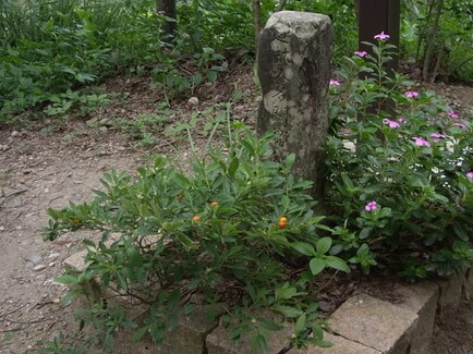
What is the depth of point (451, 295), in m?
2.641
